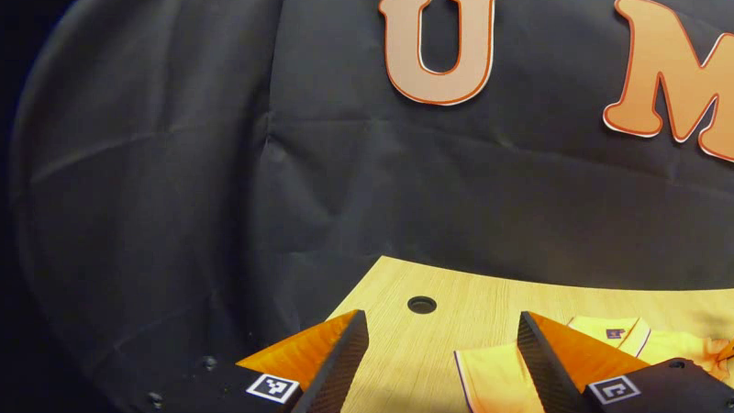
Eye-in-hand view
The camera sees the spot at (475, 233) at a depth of 23.5 in.
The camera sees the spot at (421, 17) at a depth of 17.7 in.
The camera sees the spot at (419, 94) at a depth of 20.8 in.
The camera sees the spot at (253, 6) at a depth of 18.8 in.
